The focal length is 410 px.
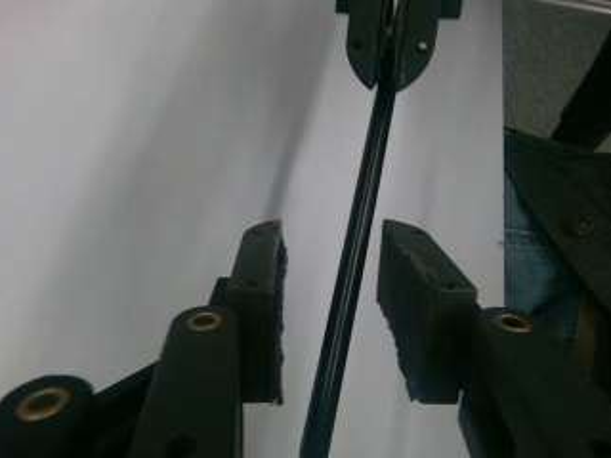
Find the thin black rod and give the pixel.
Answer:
(356, 256)

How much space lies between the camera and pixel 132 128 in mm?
205

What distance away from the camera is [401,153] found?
0.680 ft

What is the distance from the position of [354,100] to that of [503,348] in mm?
177

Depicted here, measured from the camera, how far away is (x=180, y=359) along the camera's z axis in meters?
0.06

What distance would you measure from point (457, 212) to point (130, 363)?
6.26 inches

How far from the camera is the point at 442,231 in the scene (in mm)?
193

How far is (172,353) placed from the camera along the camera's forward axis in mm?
63

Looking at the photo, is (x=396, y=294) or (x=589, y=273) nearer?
(x=396, y=294)

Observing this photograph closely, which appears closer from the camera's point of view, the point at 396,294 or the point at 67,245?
the point at 396,294

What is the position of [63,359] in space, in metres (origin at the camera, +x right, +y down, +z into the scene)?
(-0.098, 0.053, 0.165)

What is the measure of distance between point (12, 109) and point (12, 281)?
0.303 ft

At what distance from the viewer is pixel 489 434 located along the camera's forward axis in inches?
2.47

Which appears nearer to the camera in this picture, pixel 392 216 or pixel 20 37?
pixel 392 216

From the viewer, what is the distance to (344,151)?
20.6 cm

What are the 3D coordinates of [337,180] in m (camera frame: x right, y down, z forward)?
(0.015, -0.024, 0.200)

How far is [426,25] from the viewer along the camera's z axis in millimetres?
88

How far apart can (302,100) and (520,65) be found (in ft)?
3.02
